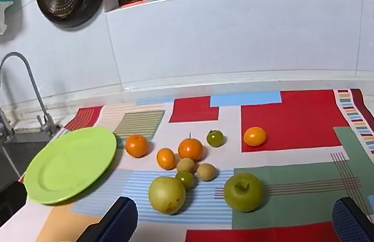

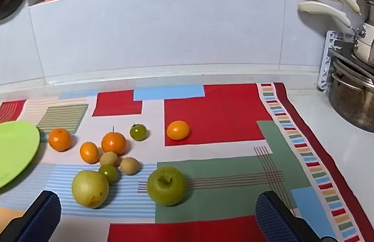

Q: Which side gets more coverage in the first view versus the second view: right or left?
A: left
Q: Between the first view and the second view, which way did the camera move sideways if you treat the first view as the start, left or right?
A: right
